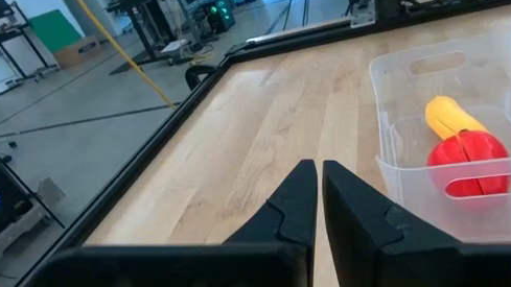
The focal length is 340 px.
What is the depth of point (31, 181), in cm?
238.4
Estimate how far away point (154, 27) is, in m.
3.744
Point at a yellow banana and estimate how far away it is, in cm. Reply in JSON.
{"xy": [448, 119], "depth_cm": 30.9}
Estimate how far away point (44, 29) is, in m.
4.824
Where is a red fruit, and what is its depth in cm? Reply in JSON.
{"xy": [471, 146], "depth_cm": 24.5}
